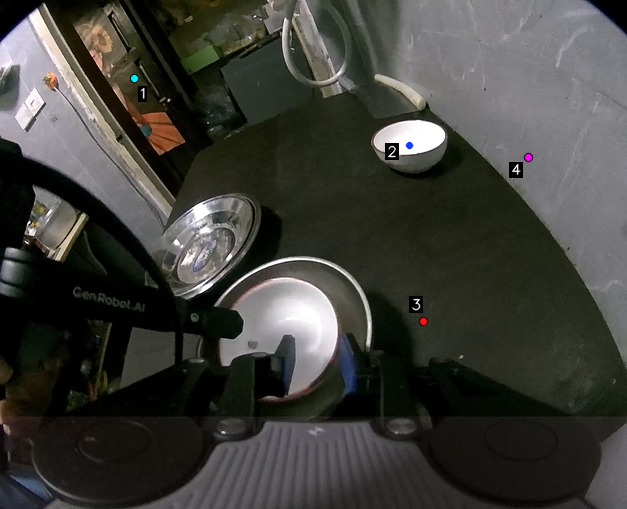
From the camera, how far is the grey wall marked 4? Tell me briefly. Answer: Estimated at 20.9 cm.
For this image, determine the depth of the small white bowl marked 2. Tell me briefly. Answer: Close to 32.8 cm.
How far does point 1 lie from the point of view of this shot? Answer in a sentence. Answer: I'd estimate 117.7 cm.
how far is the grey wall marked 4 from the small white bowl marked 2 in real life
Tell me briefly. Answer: approx 15.5 cm
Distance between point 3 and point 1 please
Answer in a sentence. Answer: It comes to 190.5 cm.
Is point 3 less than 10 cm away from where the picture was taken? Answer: Nope.
